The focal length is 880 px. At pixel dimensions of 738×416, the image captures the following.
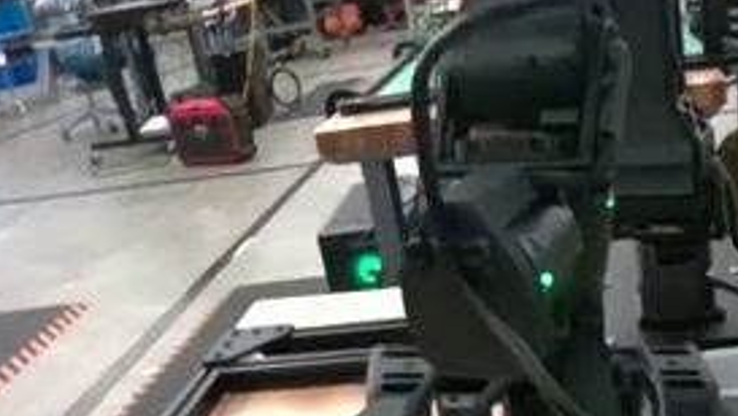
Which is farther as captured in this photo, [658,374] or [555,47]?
[658,374]

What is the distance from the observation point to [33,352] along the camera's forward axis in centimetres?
321.7

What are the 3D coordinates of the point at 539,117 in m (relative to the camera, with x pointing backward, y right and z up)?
(-0.379, 0.075, 0.039)

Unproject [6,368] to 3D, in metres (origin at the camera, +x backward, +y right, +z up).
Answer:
(-3.133, -1.214, -0.555)

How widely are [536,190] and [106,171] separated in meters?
5.465

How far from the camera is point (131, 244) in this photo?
4.180 m

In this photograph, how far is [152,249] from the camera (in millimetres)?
4075

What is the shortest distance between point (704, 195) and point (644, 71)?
9.2 centimetres

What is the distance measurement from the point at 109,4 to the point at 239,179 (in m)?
1.435

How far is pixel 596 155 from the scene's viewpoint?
1.204ft

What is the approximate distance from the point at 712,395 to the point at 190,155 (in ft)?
16.730

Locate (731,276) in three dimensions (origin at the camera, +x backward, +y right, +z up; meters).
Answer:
(-0.653, 0.285, -0.053)

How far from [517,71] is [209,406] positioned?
1.395 feet

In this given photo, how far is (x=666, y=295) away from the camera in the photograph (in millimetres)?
613

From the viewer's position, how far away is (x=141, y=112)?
229.44 inches

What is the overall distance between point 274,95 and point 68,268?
2073 mm

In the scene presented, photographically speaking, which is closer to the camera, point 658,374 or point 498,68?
point 498,68

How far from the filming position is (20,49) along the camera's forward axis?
18.810 feet

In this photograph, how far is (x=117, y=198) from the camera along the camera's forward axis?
16.505 feet

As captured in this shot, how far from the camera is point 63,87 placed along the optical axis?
6111 mm
